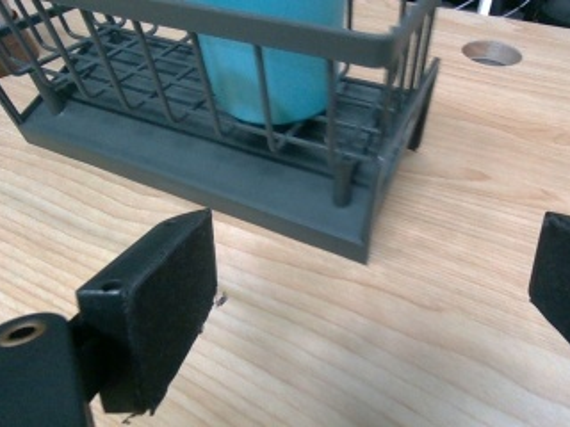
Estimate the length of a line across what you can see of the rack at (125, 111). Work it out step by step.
True size ≈ 24.1 cm
Edge pixels: (20, 130), (421, 130)
Apparent size = 421 - 20 = 401 px
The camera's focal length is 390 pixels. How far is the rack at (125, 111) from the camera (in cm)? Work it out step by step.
Distance = focal length * true size / apparent size = 390 * 24.1 / 401 = 23.4 cm
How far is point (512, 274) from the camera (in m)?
0.177
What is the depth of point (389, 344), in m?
0.154
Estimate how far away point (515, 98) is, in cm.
27.9
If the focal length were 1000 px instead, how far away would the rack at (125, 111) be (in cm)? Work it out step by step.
Distance = focal length * true size / apparent size = 1000 * 24.1 / 401 = 60.1 cm
